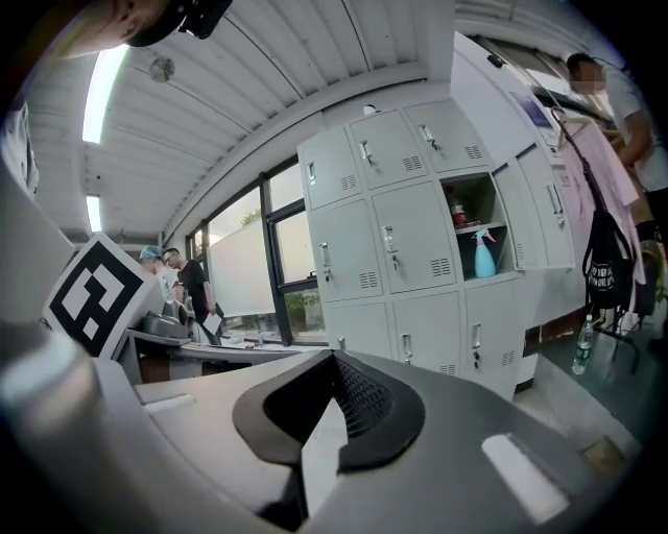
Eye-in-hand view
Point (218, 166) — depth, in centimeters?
Roughly 162.9 cm

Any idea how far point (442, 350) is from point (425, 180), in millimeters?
Roughly 695 mm

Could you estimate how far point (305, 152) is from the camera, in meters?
Roughly 0.746 m

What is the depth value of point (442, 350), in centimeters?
Roughly 52.5 cm

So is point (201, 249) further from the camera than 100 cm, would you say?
Yes

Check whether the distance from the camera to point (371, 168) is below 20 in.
No

